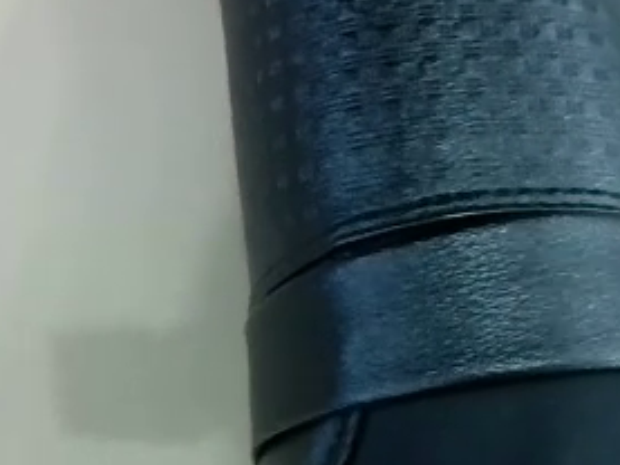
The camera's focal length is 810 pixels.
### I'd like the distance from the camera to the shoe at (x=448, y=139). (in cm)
11.2

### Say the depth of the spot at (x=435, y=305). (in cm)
10.5

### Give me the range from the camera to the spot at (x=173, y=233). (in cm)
18.0

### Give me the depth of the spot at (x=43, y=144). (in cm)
17.0

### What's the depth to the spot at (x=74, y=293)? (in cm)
18.1

